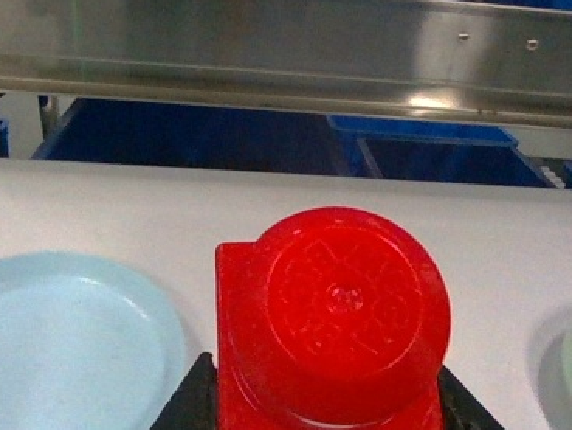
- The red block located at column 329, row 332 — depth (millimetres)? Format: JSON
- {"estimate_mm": 74}
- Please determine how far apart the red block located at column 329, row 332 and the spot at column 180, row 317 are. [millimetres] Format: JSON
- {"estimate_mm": 362}
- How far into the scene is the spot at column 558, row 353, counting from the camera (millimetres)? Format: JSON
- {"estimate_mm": 437}
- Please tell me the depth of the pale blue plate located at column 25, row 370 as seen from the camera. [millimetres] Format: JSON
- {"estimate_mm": 371}
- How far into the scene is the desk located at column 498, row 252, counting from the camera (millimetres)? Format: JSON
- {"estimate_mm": 528}
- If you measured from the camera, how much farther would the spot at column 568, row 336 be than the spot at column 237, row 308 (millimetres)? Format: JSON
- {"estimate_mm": 361}
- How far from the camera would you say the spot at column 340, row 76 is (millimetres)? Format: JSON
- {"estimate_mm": 496}
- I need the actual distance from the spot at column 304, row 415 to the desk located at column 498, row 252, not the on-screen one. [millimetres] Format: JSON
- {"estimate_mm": 486}
